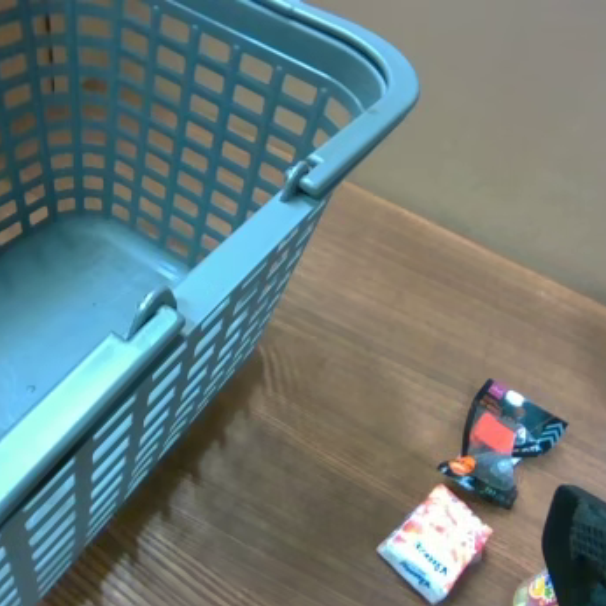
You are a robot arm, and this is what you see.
With the orange-and-white packet as the fixed target, is the basket seen at (21, 181) moved down or up in the image? Answer: Down.
If the orange-and-white packet were picked up and set down at the basket seen at (21, 181), which way would it have moved across the image: left or right? Answer: Left.
